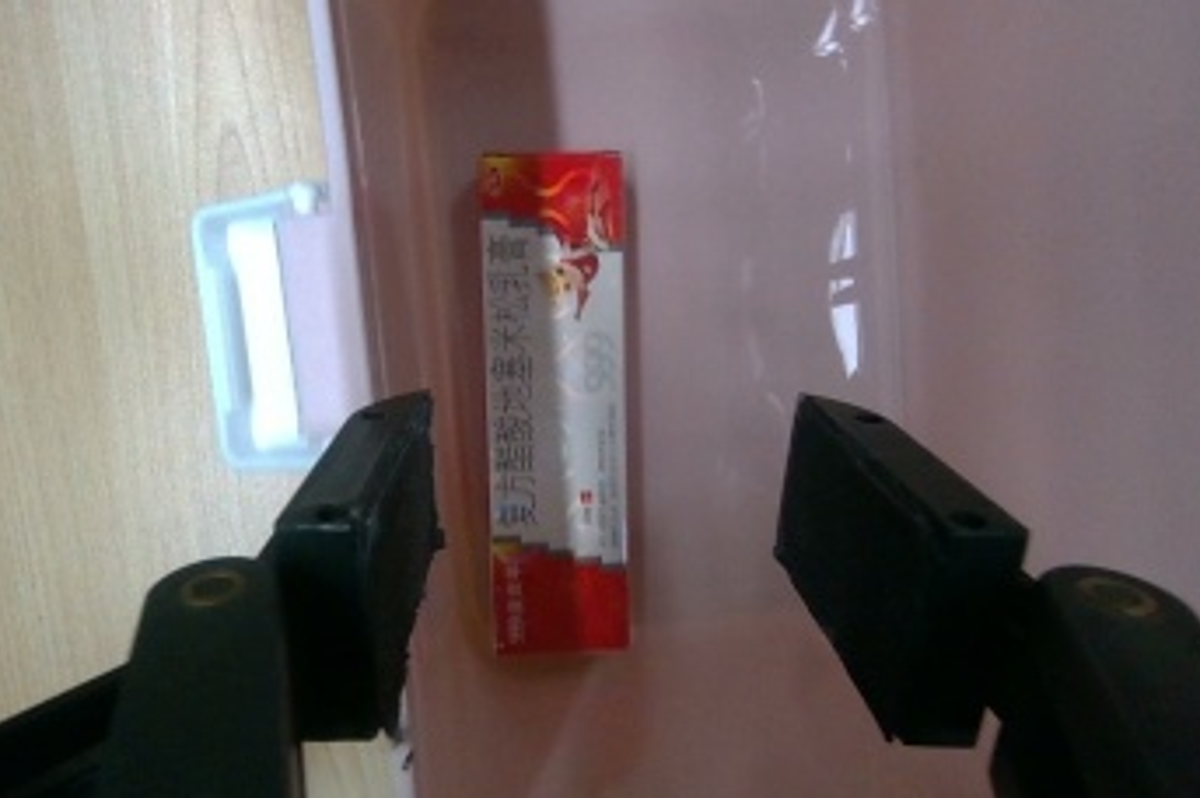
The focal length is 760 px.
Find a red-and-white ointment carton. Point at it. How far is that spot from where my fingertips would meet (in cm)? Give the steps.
Where the fingertips would meet: pixel (594, 463), depth: about 11.2 cm
Red-and-white ointment carton: pixel (554, 218), depth: about 20.9 cm
Ahead = object depth - fingertip depth = 20.9 - 11.2 = 9.7 cm
Right of the fingertips: about -0.3 cm
Down from the fingertips: about -6.2 cm
Distance = sqrt(ahead^2 + right^2 + down^2) = sqrt(9.7^2 + (-0.3)^2 + (-6.2)^2) = 11.5 cm
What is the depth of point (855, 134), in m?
0.23
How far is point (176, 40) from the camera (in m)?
0.22
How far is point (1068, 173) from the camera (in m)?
0.23
